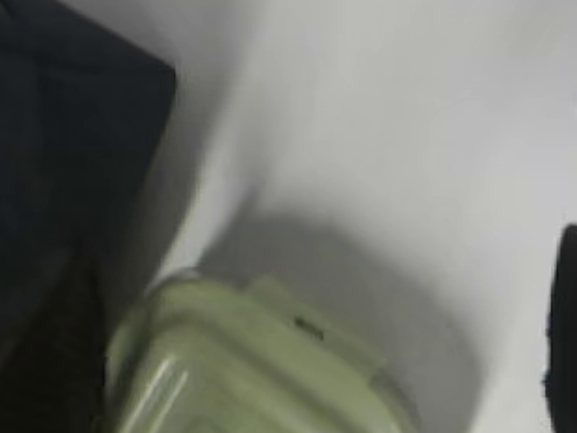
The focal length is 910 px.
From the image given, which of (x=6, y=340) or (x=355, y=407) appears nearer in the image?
(x=6, y=340)

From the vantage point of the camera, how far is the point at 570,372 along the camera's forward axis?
11.2cm

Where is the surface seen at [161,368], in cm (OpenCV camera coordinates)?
(-3.6, 4.3, 27.1)

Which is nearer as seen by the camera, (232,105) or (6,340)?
(6,340)

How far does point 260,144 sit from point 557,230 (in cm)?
10.6

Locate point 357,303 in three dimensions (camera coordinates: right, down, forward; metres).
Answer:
(0.024, 0.029, 0.317)

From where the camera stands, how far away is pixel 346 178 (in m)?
0.315

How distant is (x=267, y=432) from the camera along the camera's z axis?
0.865 ft

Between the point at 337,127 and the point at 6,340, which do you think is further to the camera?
the point at 337,127

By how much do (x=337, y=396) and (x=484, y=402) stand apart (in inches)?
2.84

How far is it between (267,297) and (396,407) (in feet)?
0.156

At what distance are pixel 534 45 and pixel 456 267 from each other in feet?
0.253

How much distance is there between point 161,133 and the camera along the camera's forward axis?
1.048 ft

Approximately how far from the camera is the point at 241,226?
1.085 ft

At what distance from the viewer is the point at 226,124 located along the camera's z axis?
0.331 meters

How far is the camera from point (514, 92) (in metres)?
0.293

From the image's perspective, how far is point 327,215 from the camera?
12.51 inches

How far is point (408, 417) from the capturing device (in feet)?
0.836

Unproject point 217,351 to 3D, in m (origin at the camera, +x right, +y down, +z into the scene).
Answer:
(-0.020, 0.038, 0.266)

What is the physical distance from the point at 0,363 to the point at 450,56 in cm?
23.3
